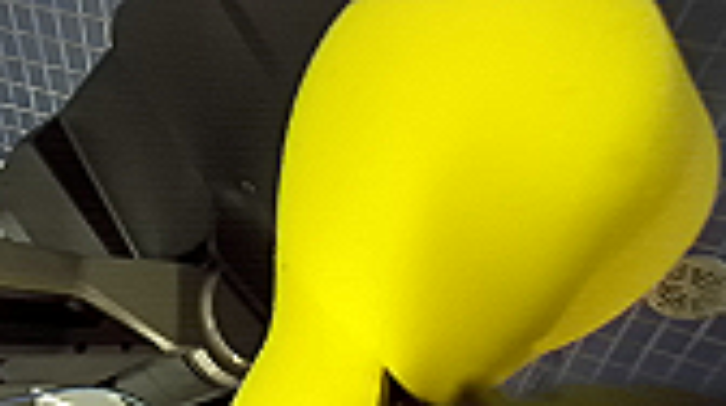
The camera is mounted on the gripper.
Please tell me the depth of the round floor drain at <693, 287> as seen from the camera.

61.2 centimeters from the camera.

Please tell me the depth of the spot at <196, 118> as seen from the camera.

35.0 centimeters from the camera.

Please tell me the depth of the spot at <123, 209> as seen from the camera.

47.6 centimeters from the camera.

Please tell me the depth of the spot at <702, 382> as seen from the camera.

67.5 centimeters from the camera.

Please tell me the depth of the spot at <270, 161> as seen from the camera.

34.3 centimeters from the camera.

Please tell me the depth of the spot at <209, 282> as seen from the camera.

34.4 centimeters from the camera.

